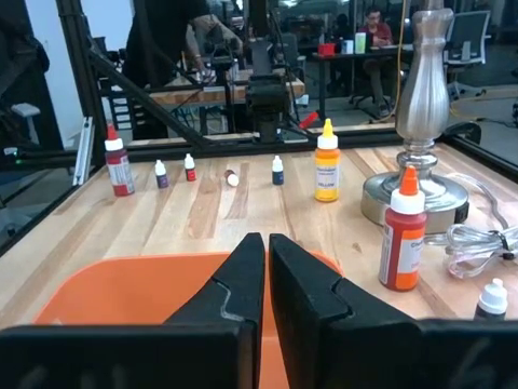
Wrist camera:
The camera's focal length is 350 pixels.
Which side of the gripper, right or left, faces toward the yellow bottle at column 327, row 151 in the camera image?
right
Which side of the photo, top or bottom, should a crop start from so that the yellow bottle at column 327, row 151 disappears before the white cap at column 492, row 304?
top
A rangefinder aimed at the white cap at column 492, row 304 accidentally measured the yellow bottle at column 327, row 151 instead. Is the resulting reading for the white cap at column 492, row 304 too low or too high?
too high
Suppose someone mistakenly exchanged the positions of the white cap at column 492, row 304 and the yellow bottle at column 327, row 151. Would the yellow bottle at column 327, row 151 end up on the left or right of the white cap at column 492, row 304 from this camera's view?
right
